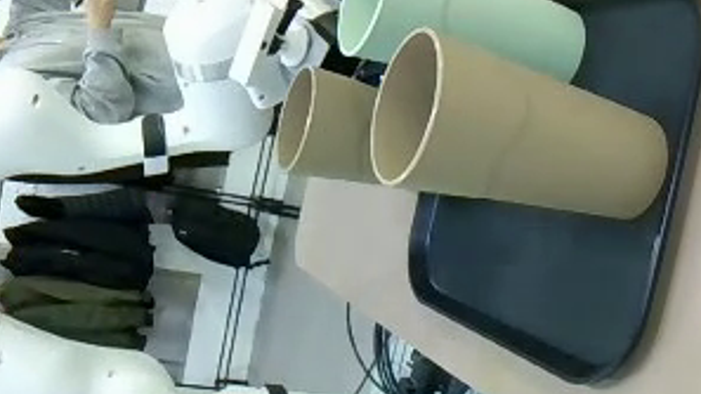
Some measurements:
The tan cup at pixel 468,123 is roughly 7.2 cm across.
